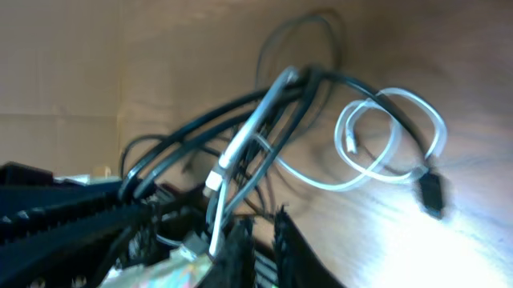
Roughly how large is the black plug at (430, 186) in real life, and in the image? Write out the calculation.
True size: about 4.4 cm
Opposite edges: (428, 170), (435, 216)
Size in the image = sqrt((435 - 428)^2 + (216 - 170)^2) = 47 px
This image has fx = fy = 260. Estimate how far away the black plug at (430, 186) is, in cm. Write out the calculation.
Distance from the camera = focal length * true size / size in the image = 260 * 4.4 / 47 = 24.3 cm
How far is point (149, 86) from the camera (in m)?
0.718
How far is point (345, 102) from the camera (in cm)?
30.5
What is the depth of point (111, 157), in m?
0.913
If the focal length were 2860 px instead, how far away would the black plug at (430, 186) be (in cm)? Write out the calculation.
Distance from the camera = focal length * true size / size in the image = 2860 * 4.4 / 47 = 267.7 cm
